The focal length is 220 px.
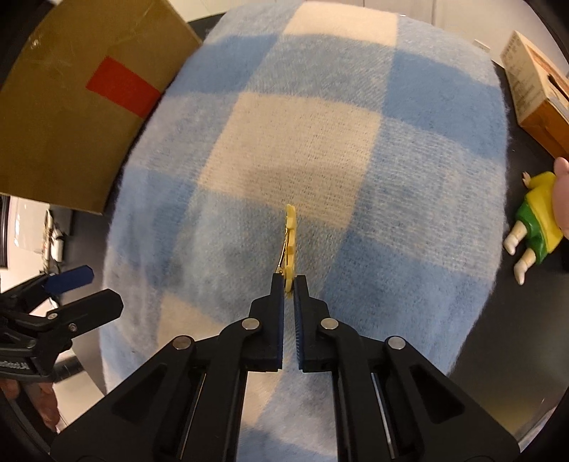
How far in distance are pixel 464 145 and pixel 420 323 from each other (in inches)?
5.71

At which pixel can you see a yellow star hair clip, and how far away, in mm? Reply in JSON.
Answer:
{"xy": [290, 242], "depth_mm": 130}

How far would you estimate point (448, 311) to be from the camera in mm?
119

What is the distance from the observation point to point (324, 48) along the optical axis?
0.167 metres

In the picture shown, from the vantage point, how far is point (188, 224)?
18.0cm

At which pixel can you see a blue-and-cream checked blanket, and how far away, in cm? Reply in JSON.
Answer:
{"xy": [306, 117], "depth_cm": 16.3}

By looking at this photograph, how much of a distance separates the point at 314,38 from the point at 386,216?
201 millimetres

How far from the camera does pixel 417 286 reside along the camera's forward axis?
129mm

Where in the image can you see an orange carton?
(533, 85)

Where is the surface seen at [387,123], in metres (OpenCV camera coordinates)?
(0.081, -0.080, 0.146)

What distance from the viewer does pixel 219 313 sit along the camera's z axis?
0.164 m

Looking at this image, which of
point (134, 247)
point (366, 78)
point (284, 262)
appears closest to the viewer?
point (284, 262)

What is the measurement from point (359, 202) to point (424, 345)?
0.121 meters

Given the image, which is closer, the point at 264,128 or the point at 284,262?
the point at 284,262

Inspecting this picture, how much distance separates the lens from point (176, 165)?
19.2cm

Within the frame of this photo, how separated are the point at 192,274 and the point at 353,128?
17.8 centimetres

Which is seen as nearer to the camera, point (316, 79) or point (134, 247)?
point (316, 79)

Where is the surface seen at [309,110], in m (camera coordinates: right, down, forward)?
(0.020, -0.095, 0.163)

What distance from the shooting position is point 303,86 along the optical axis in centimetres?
16.7

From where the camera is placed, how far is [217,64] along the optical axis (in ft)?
0.653
